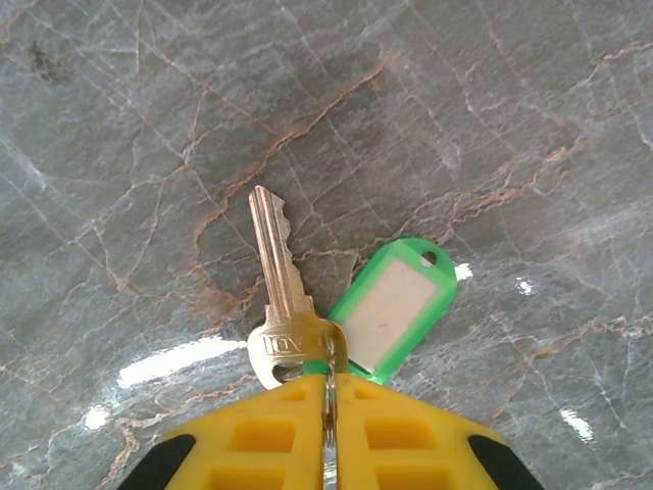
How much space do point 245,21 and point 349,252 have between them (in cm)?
5.4

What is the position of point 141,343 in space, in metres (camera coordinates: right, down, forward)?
(-0.048, 0.026, 0.101)

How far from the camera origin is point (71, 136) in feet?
0.279

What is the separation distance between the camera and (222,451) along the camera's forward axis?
0.060 meters

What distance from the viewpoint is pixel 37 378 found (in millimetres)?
103

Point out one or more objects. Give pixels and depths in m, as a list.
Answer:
- green tag (393, 304): 0.094 m
- brass key (278, 274): 0.093 m

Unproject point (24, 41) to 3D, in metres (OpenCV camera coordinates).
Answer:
(-0.061, -0.040, 0.079)

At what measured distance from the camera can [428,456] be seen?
59mm

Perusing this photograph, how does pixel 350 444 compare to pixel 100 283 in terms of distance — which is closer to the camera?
pixel 350 444

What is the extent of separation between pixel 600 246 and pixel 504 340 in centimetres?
3.3

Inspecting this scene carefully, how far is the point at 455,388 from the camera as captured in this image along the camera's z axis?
0.356ft

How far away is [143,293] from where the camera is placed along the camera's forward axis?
9.7 centimetres

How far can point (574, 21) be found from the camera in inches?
3.23

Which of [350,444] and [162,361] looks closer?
[350,444]

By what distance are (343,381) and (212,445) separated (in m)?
0.031

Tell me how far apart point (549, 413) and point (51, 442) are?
13.9cm

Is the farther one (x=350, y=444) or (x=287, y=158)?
(x=287, y=158)

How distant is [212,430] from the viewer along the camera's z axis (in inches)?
2.58
